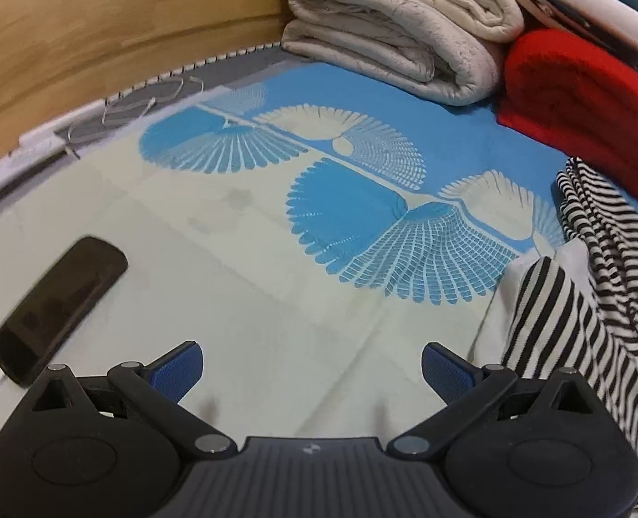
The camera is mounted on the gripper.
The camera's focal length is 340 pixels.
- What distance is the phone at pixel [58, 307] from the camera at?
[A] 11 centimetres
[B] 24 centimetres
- [B]
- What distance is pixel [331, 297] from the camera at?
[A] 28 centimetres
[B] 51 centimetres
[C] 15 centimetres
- [A]
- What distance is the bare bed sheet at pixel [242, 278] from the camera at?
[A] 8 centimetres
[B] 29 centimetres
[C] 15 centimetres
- [B]
